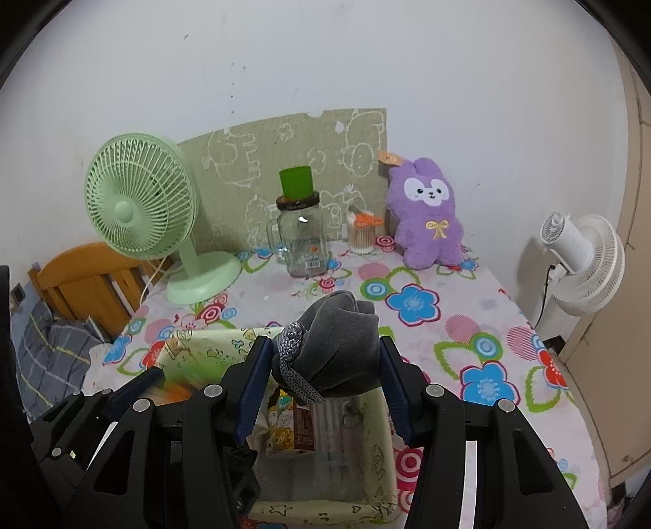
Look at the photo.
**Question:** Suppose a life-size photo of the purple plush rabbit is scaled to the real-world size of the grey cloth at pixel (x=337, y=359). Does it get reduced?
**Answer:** yes

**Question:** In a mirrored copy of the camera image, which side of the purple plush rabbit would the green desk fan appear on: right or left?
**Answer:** right

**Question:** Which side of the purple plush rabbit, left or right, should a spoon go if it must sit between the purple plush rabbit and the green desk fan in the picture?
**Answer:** left

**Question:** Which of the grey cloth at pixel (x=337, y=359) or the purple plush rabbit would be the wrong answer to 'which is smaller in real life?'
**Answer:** the purple plush rabbit

